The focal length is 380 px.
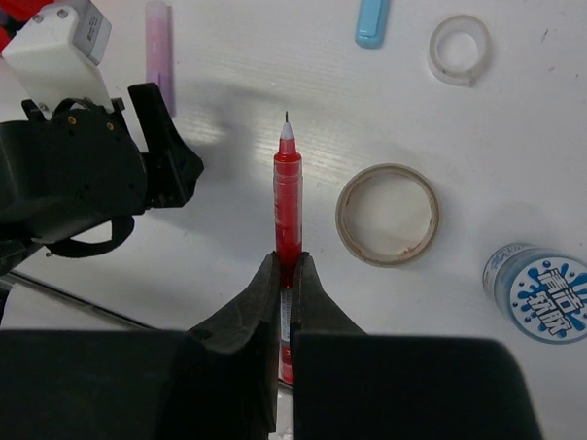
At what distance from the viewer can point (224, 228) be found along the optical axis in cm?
39.2

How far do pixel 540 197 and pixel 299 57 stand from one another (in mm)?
250

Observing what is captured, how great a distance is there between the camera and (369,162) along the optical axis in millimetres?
351

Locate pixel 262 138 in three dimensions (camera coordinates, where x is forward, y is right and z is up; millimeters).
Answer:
(377, -30, 81)

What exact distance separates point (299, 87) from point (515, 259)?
23.9 centimetres

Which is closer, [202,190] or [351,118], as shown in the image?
[351,118]

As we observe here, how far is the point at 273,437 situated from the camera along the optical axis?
89mm

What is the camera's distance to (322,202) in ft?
1.195

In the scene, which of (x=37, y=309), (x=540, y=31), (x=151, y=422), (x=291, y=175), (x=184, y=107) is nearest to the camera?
(x=151, y=422)

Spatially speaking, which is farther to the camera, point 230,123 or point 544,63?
point 230,123

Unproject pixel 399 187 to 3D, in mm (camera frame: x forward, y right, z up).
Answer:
(343, 96, 29)

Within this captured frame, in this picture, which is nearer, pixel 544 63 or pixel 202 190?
pixel 544 63

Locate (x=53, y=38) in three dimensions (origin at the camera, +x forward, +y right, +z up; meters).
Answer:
(0.219, -0.138, 0.104)

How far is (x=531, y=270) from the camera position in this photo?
0.257 meters

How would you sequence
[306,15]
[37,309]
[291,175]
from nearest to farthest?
[291,175]
[306,15]
[37,309]

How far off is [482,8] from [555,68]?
0.263 feet

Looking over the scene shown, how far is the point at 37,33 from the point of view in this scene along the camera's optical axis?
22.7cm

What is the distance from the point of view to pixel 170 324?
1.350ft

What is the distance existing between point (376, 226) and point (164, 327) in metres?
0.251

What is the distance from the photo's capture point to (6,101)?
1.494ft

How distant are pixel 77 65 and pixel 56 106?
0.036 m

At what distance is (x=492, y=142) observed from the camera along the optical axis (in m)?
0.323

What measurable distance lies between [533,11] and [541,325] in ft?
0.842
